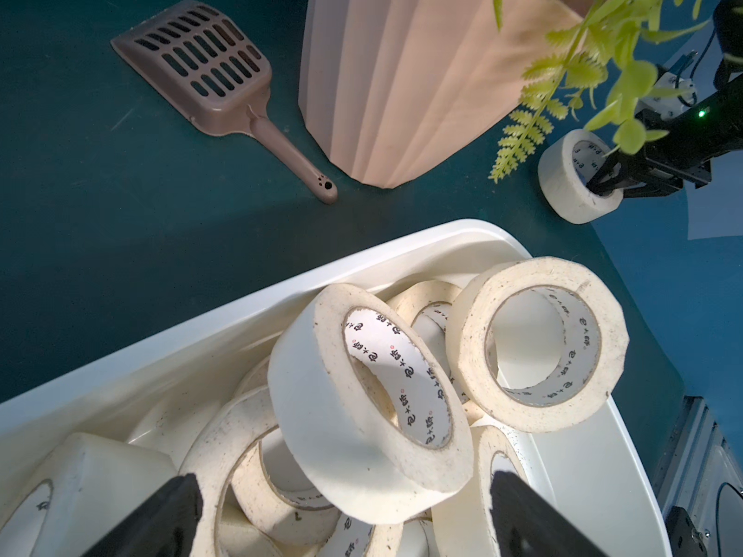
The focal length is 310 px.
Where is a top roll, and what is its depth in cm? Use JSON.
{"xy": [564, 395], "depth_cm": 22.0}
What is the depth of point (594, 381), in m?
0.213
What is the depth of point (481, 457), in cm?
21.0
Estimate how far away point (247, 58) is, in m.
0.247
